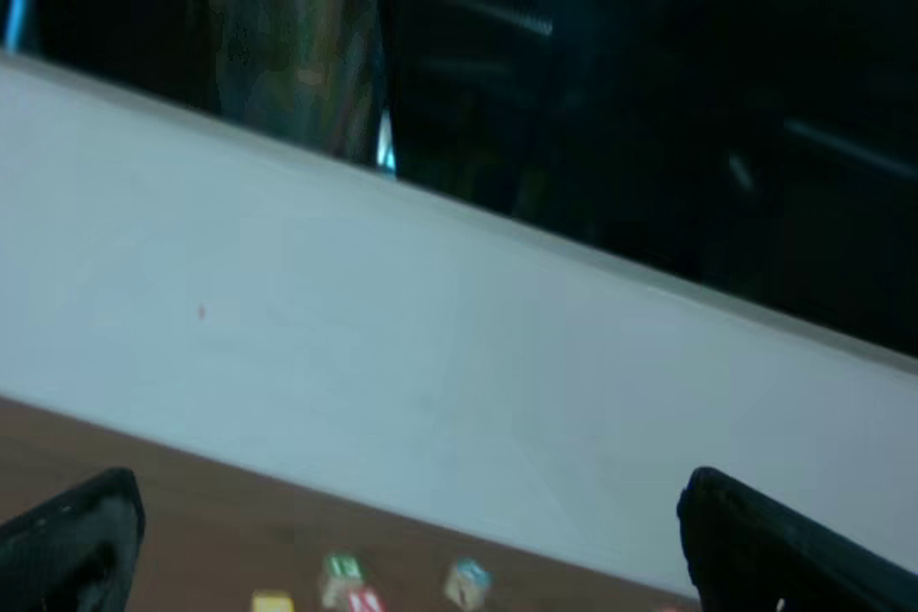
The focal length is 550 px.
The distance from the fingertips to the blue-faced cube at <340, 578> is 0.44 m.
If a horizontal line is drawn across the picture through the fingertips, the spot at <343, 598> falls below it.
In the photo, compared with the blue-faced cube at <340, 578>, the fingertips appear higher.
